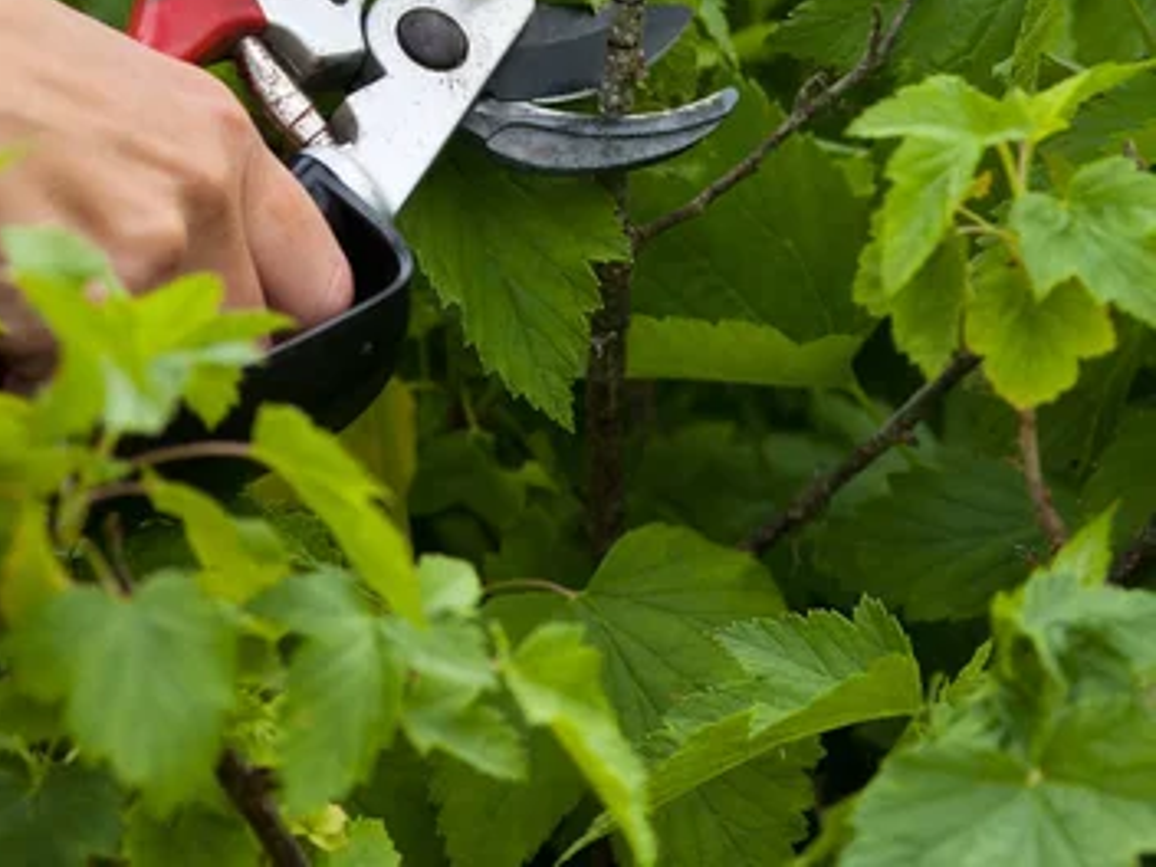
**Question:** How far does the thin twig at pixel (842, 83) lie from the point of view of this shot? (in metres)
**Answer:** Approximately 1.078 m.

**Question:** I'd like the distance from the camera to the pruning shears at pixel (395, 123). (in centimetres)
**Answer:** About 102.1 cm.

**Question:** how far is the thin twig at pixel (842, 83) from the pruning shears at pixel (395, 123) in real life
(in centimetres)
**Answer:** I'd say 12.6 cm.

